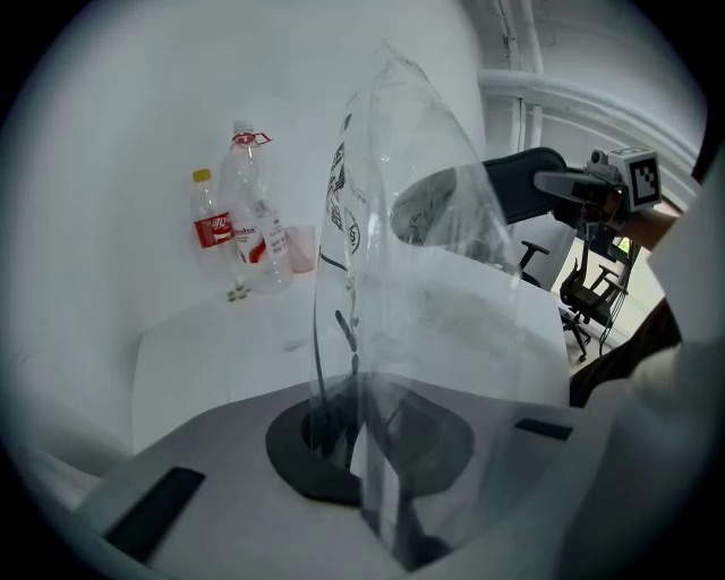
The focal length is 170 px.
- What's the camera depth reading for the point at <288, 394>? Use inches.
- 6.6 inches
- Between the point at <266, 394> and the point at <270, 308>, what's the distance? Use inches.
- 6.3 inches
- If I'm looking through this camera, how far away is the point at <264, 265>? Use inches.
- 11.1 inches
